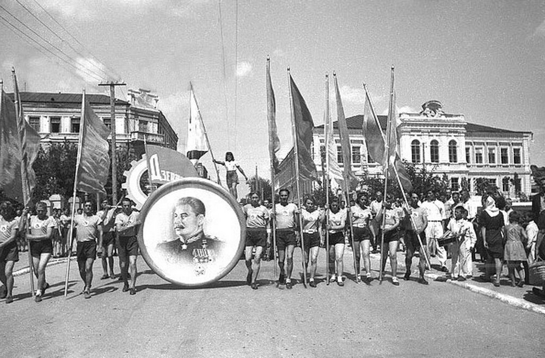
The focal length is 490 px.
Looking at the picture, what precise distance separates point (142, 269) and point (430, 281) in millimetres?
7497

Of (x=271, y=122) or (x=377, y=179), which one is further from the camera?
(x=377, y=179)

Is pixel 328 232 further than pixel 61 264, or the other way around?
pixel 61 264

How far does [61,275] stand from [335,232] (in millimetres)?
7759

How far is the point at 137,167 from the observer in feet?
56.0

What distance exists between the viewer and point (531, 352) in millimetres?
5855

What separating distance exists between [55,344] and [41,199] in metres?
34.5

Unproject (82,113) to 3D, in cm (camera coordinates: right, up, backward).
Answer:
(-399, 138, -1035)

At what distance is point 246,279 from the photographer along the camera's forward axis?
11.1 m

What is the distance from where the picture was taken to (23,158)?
10195mm

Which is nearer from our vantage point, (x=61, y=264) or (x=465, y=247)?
(x=465, y=247)

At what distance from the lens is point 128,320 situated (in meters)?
7.57

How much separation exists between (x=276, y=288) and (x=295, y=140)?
10.8 feet

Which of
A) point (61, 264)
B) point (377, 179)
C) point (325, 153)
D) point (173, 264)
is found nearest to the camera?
point (173, 264)

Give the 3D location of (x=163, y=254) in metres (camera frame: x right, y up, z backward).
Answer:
(-2.19, -1.52, -9.86)

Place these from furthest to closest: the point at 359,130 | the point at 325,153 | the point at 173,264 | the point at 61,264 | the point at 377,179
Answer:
the point at 359,130 > the point at 377,179 > the point at 61,264 > the point at 325,153 > the point at 173,264

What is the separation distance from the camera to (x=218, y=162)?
13602 millimetres

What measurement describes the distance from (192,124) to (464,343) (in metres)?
8.19

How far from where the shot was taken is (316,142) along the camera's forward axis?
66.0m

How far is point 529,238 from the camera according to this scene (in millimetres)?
10852

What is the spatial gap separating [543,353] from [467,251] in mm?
5325

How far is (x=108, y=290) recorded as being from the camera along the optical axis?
1027cm

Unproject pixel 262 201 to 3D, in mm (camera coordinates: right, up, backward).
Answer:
(-244, -532, -11625)
